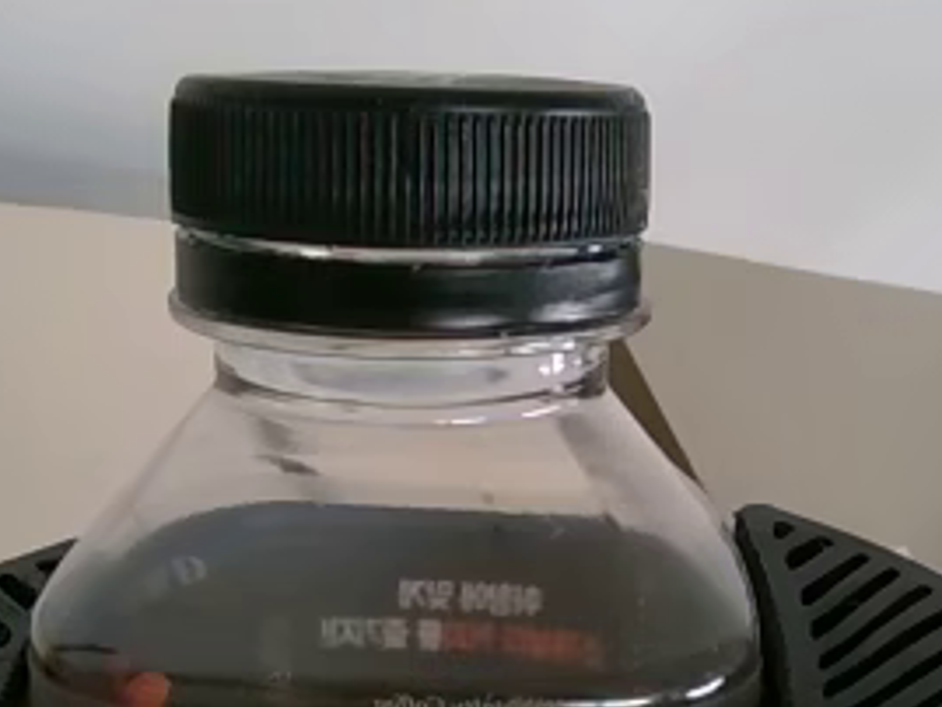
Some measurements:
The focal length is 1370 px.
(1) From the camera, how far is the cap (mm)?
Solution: 96 mm
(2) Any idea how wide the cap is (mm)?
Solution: 18 mm
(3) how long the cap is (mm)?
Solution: 36 mm
